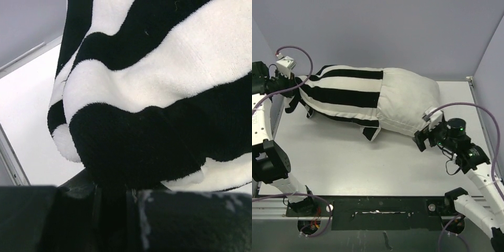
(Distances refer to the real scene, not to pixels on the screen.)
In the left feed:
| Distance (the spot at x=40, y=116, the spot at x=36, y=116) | 0.9 cm. |
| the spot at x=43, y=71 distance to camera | 46.0 cm. |
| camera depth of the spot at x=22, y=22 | 40.7 cm. |
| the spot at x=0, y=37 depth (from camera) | 41.1 cm. |
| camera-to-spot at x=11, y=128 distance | 44.3 cm. |
